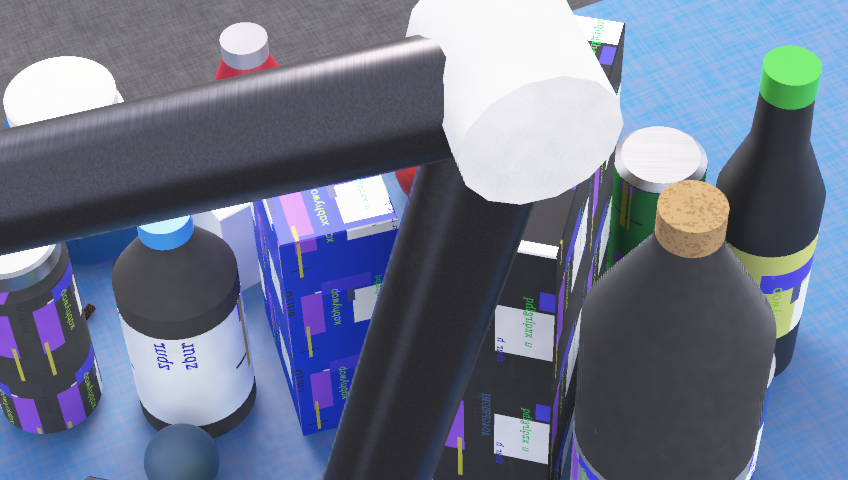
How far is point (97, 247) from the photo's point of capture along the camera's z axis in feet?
3.733

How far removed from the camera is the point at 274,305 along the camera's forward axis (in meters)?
1.048

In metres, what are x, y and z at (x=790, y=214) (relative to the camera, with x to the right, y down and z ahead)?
(0.198, -0.014, 0.973)

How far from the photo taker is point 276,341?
1.095 meters

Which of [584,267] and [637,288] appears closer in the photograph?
[637,288]

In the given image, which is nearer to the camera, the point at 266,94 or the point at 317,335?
the point at 266,94

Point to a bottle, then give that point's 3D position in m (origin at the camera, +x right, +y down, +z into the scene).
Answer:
[185, 327], at (-0.130, 0.048, 0.983)

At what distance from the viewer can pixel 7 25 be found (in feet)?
7.510

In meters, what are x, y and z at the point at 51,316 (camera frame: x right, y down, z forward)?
(-0.205, 0.042, 0.992)

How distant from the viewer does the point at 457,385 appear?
71.6 cm

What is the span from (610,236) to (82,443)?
1.097 feet

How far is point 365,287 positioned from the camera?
979mm

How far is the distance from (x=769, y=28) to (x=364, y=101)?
730mm

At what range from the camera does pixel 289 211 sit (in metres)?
0.951

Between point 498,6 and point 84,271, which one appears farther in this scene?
point 84,271

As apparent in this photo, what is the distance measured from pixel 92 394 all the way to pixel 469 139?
52.6 centimetres

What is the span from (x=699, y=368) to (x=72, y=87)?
1.559ft

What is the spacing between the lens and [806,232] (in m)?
0.986
